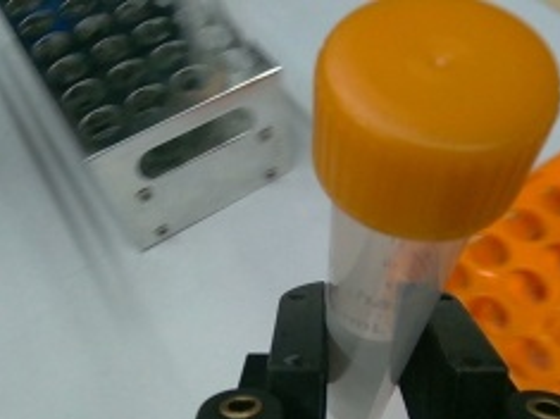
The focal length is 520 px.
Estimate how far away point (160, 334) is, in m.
0.266
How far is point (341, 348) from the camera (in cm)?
8.4
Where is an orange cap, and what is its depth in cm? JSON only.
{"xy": [437, 70], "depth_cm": 4.4}
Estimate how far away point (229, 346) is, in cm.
26.1
